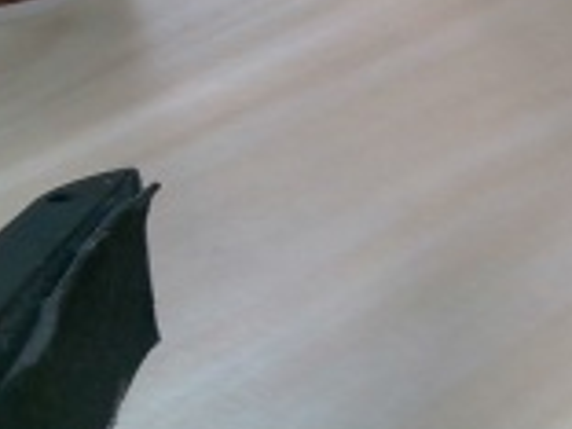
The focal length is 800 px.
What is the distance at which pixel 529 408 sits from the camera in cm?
16.4

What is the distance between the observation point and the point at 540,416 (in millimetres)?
163

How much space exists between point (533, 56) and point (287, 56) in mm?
68

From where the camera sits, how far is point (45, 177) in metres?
0.191

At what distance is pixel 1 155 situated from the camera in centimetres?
19.4

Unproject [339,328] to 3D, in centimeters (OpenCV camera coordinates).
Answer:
(1.2, 2.4, 17.3)

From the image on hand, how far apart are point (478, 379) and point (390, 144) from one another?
0.062 meters

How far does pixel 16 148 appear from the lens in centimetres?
19.5

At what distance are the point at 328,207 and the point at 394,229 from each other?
0.016m

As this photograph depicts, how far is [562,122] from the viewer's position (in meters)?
0.203

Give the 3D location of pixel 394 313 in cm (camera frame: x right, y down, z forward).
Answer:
(2.4, 2.2, 17.5)

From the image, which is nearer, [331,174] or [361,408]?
[361,408]

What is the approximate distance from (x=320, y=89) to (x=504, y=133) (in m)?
0.049

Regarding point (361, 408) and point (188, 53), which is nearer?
point (361, 408)

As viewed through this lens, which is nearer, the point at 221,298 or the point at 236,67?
the point at 221,298

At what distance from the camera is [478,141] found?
0.199 metres

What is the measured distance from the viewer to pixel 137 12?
21.8cm

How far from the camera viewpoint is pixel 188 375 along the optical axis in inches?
6.60

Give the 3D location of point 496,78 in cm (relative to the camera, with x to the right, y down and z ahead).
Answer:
(5.7, -3.7, 21.0)

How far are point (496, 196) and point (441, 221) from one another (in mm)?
16

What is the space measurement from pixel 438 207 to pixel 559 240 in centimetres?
3.0
